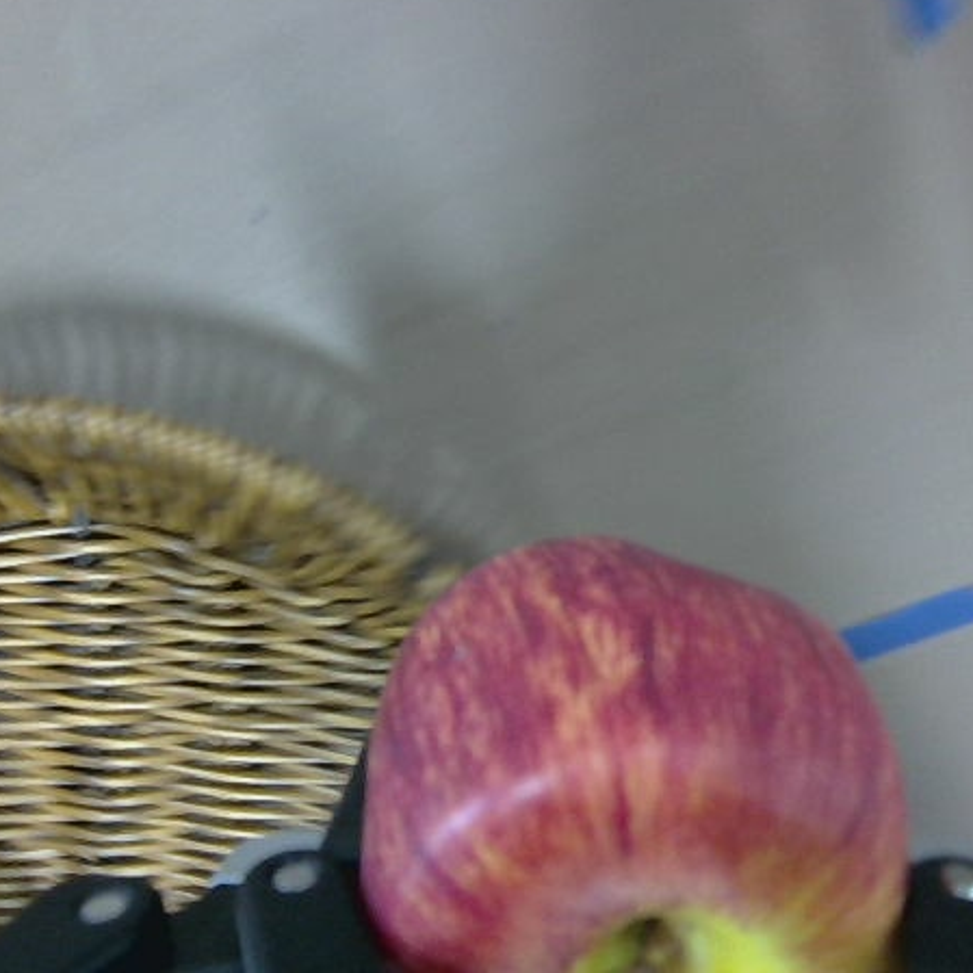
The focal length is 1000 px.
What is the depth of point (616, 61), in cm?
19.9
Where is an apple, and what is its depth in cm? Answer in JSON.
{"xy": [633, 772], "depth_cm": 9.2}
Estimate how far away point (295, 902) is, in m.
0.108
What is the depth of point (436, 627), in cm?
11.7
